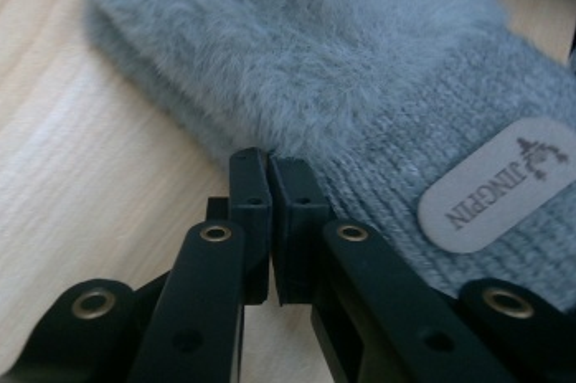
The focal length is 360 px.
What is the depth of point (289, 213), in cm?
8.2
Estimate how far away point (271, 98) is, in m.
0.11
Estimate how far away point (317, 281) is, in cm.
8.3
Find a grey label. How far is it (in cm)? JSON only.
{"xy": [500, 185], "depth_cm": 10.1}
